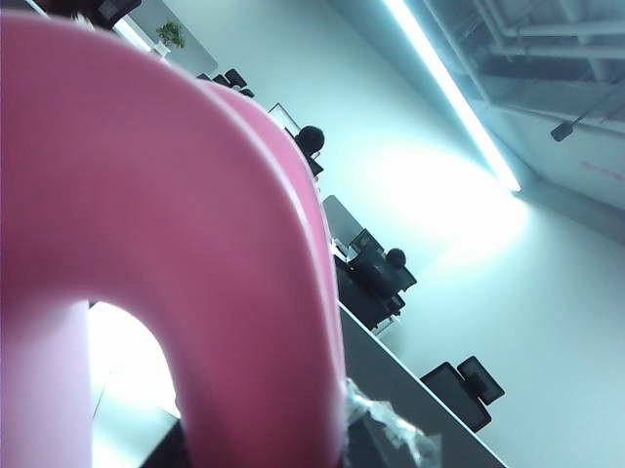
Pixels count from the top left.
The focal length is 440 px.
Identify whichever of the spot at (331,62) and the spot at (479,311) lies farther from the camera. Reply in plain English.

The farther one is the spot at (331,62).

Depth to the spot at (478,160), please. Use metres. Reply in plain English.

Somewhere near 4.1 metres.

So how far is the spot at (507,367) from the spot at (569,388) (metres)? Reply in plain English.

Looks like 0.4 metres.

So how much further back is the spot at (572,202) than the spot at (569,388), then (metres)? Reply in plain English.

It's 1.0 metres farther away.

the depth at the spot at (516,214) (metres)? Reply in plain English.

The depth is 3.8 metres.

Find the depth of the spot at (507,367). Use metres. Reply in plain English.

The spot at (507,367) sits about 2.8 metres away.

